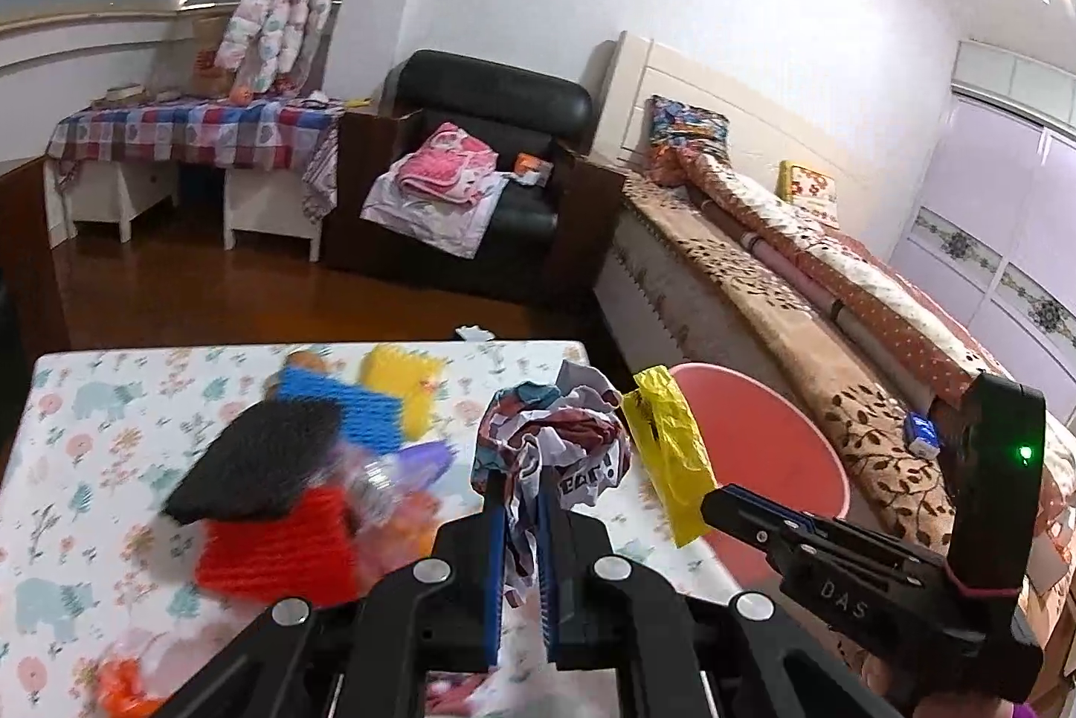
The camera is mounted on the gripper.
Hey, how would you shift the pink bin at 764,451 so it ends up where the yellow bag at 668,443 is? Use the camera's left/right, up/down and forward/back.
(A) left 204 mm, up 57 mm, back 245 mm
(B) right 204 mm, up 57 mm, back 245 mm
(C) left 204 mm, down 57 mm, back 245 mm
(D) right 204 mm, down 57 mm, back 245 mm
A
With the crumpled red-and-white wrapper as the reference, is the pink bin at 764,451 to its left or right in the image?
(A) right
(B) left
A
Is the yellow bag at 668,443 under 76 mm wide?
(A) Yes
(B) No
A
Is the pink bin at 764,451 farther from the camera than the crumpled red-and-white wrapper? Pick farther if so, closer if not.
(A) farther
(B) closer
A
